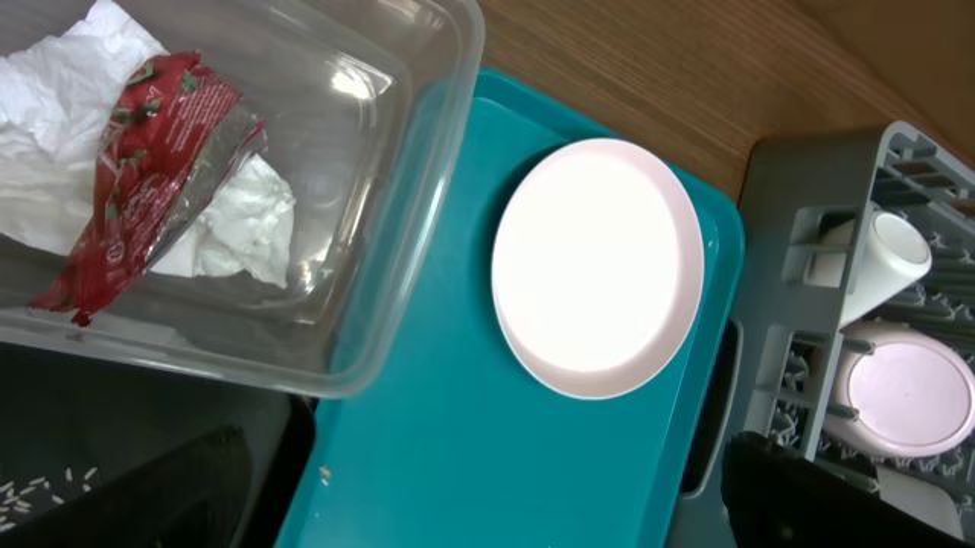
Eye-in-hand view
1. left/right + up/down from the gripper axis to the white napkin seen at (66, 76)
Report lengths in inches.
left by 7.4 in and up by 2.2 in
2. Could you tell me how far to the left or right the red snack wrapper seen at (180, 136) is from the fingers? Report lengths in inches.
left by 5.2 in
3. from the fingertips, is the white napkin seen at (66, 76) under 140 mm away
no
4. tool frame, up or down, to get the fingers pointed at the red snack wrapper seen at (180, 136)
up
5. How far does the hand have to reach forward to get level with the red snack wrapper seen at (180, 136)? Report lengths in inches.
about 5.7 in
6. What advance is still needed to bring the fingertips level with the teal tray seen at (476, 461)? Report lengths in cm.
about 18.4 cm
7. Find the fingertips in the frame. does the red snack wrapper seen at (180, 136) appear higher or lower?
higher
